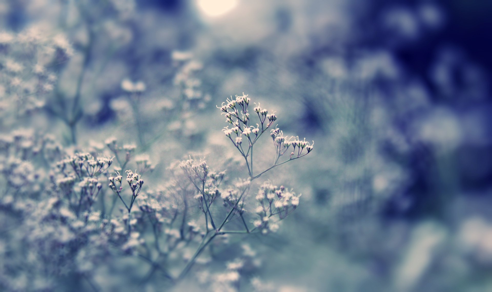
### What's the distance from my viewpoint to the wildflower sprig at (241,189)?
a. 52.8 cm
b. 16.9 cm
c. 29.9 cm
b

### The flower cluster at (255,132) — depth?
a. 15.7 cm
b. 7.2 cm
a

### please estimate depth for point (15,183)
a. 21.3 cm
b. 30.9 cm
a

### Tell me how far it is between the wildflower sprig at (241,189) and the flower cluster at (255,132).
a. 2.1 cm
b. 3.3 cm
b

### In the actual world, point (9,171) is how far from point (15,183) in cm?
1.0 cm

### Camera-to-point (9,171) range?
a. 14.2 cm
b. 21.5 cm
b

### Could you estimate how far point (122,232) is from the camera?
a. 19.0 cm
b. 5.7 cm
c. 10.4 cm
a

